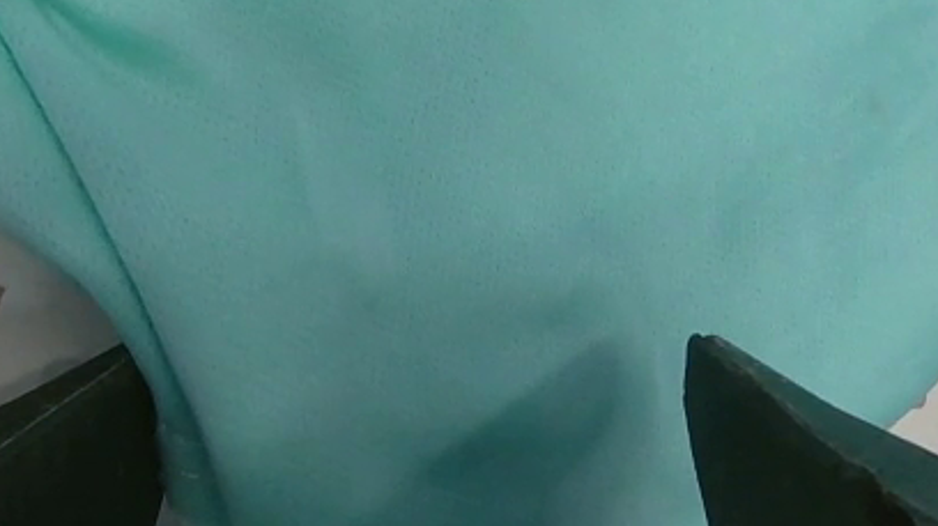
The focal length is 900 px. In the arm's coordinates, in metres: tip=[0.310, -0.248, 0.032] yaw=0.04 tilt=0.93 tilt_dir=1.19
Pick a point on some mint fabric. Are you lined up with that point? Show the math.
Mint fabric: pixel (449, 28)
Going straight down, the gripper lands at: (432, 355)
Gap right in the image ≈ 0.004 m
Gap up in the image ≈ 0.054 m
Image right, in the arm's axes = (cos(yaw), sin(yaw)) = (cos(0.04), sin(0.04)) = (0.999, 0.040)
Image up, in the arm's axes = (-sin(yaw), cos(yaw)) = (-0.040, 0.999)
Move = gap right · image right + gap up · image up = 0.004 · (0.999, 0.040) + 0.054 · (-0.040, 0.999) = (0.002, 0.054) m
Target = tip + move = (0.310, -0.248) + (0.002, 0.054) = (0.312, -0.194) m
Distance to move = √(0.002² + 0.054²) = 0.054 m
Lined up (within 0.02 m)? 0.054 ≥ 0.02, so no
